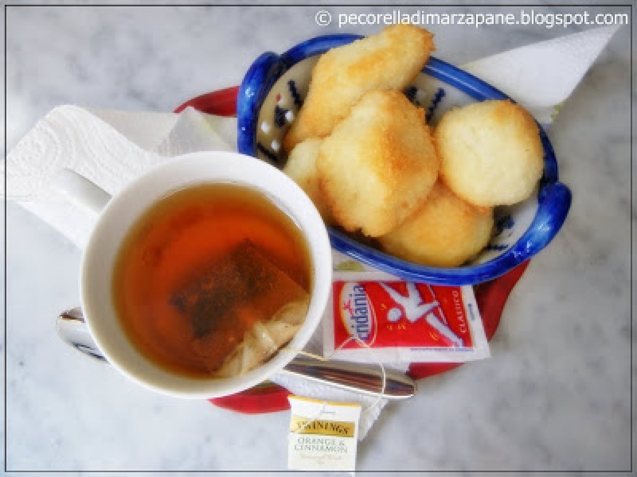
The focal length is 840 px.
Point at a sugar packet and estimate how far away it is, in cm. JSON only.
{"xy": [402, 321], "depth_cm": 34.3}
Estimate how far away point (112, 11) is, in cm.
42.0
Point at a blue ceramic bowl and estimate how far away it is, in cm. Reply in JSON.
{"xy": [430, 93], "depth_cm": 35.6}
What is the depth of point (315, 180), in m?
0.335
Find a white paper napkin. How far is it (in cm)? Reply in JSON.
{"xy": [193, 129], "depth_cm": 36.1}
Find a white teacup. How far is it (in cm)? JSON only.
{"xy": [129, 214], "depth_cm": 30.0}
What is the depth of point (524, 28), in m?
0.412
